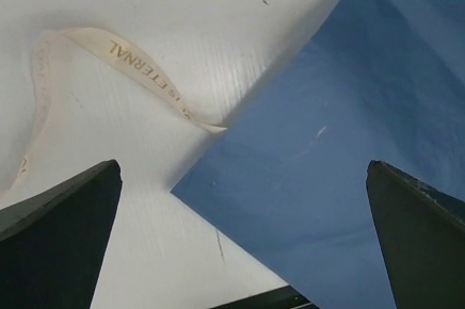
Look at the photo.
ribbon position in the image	(143, 74)
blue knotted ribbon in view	no
